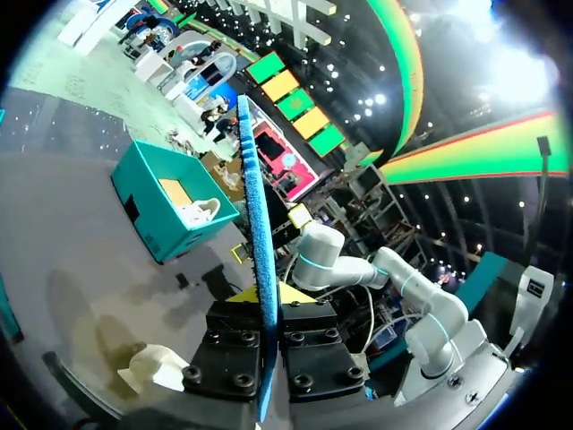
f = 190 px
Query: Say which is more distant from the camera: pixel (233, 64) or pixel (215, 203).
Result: pixel (233, 64)
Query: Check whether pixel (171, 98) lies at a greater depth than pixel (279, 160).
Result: Nope
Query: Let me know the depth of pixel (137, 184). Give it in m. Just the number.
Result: 0.36
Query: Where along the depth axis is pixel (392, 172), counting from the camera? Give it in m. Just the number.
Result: 5.10
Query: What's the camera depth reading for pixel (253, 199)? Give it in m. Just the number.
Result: 0.08
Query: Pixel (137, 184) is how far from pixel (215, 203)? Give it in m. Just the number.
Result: 0.30
